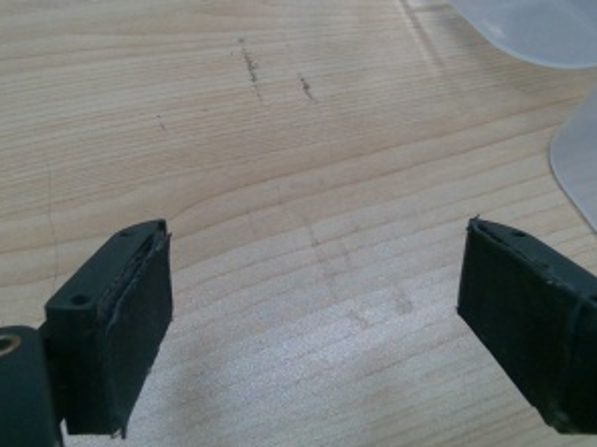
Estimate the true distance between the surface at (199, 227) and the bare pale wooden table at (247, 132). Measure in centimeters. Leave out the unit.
4.7
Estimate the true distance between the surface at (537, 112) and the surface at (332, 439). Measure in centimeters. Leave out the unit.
15.9
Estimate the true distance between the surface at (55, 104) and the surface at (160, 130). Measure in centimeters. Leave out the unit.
4.8
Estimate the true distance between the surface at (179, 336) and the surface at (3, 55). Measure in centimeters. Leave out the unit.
15.7
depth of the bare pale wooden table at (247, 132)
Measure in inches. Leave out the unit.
7.0
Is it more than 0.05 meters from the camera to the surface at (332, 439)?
Yes
